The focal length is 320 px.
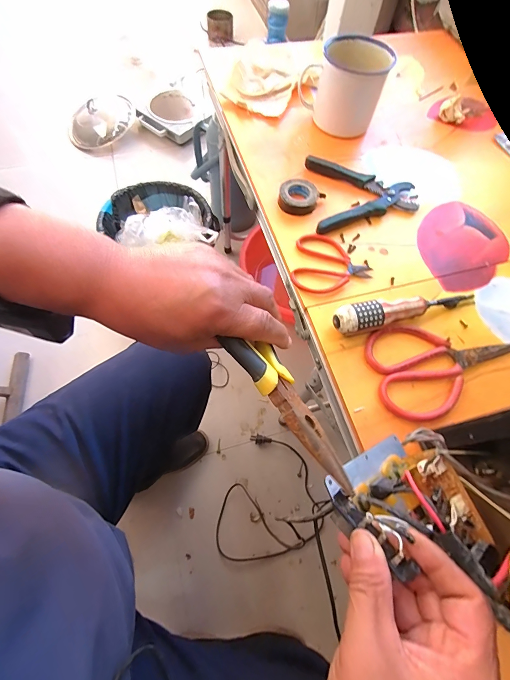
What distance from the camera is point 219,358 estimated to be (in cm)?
92.8

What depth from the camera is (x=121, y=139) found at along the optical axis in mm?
1264

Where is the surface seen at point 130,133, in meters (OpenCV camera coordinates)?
(-0.489, -0.810, 1.277)

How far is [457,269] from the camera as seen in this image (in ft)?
1.411

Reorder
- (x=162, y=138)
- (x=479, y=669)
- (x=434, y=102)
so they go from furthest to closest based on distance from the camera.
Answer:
(x=162, y=138) → (x=434, y=102) → (x=479, y=669)

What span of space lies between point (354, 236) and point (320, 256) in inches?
2.50

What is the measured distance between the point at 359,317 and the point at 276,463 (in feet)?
1.863

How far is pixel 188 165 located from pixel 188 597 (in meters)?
1.395

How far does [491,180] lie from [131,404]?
0.633 metres

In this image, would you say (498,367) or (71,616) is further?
(498,367)

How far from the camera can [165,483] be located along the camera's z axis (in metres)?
0.786

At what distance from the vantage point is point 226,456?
32.43 inches

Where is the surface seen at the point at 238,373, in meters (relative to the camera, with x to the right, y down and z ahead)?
(-0.047, 0.095, 0.919)

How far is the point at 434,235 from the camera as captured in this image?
454 millimetres

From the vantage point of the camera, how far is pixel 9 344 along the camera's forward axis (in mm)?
943

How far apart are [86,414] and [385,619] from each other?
369 millimetres

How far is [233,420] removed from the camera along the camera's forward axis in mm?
869

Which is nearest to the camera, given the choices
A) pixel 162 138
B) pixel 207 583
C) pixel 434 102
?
pixel 434 102

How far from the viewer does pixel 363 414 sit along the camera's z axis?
0.343 metres

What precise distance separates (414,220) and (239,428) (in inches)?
24.60

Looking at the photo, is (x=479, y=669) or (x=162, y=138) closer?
(x=479, y=669)

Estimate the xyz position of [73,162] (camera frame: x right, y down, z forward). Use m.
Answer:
(-0.709, -0.693, 1.266)

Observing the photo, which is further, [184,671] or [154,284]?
[184,671]
